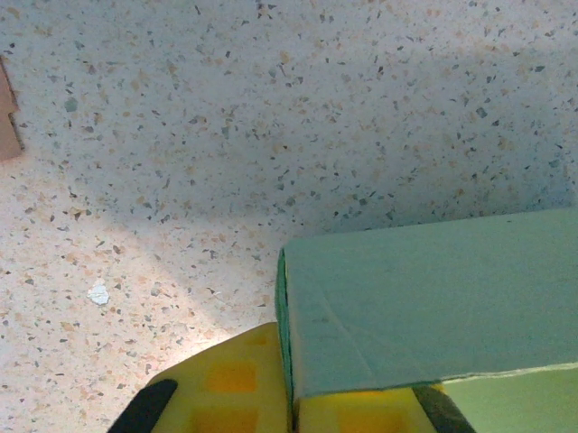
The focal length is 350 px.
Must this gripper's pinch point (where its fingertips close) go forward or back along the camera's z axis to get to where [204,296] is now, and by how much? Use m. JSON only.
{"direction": "forward", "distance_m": 0.048}

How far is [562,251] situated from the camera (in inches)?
3.64

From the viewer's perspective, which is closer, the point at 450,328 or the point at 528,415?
the point at 450,328

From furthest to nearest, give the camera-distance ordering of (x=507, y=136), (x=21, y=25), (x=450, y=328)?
(x=507, y=136)
(x=21, y=25)
(x=450, y=328)

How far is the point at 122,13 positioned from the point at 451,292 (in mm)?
134

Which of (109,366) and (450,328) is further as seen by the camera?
(109,366)

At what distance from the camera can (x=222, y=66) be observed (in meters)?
0.126

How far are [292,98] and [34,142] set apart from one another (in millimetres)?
94

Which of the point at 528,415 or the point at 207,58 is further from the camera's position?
the point at 528,415

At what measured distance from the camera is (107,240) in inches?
5.24

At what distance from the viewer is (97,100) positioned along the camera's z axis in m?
0.124

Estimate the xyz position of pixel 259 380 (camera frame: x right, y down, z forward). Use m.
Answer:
(-0.006, 0.032, 0.067)

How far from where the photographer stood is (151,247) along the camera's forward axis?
0.135 metres

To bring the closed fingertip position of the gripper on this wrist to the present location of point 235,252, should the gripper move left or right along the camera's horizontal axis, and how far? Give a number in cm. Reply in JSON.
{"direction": "left", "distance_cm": 2.2}

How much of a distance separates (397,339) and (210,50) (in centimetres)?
11.2

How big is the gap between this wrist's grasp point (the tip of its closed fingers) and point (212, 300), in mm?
58

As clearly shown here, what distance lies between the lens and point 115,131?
4.97 inches

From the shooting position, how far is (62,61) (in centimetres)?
12.0

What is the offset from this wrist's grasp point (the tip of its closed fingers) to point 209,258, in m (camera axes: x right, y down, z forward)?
(-0.033, -0.018, 0.045)

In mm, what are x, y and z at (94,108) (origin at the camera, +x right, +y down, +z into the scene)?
(-69, -38, 124)

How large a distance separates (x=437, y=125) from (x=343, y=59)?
0.045 m

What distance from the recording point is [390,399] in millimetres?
58

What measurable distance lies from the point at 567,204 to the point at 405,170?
7.5 centimetres

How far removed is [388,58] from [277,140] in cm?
5.2

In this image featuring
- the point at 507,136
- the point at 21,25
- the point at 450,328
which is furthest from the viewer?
the point at 507,136

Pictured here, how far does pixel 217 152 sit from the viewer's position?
0.430ft

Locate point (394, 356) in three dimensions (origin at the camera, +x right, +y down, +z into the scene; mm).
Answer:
(19, 26, 63)
